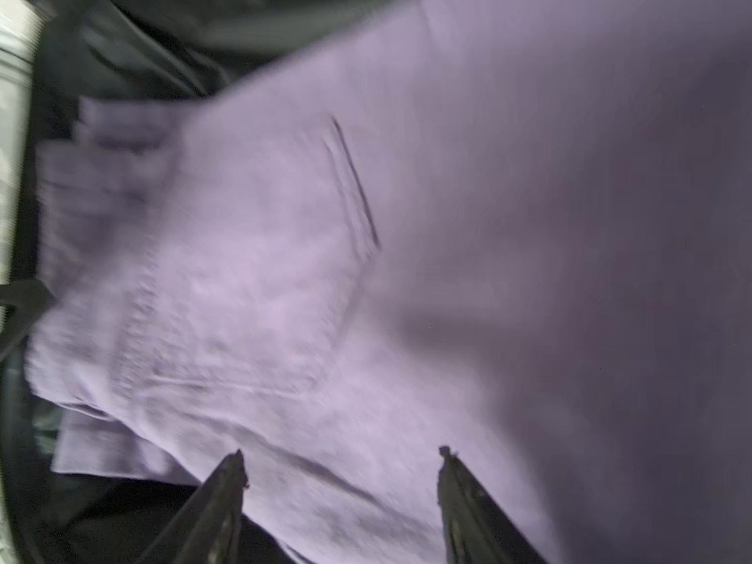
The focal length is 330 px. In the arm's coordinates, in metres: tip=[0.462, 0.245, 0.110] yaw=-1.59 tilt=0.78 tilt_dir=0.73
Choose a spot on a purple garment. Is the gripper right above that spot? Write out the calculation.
Purple garment: pixel (569, 320)
Spot straight below the gripper: (384, 431)
Error right in the image: about 0.058 m
Error up in the image: about 0.039 m
Image right, in the arm's axes = (cos(yaw), sin(yaw)) = (cos(-1.59), sin(-1.59)) = (-0.019, -1.000)
Image up, in the arm's axes = (-sin(yaw), cos(yaw)) = (1.000, -0.019)
Move = error right * image right + error up * image up = 0.058 * (-0.019, -1.000) + 0.039 * (1.000, -0.019) = (0.038, -0.059) m
Target = tip + move = (0.462, 0.245) + (0.038, -0.059) = (0.500, 0.186) m
Distance to move = sqrt(0.038^2 + (-0.059)^2) = 0.070 m
Lined up (within 0.02 m)? 0.070 >= 0.02, so no
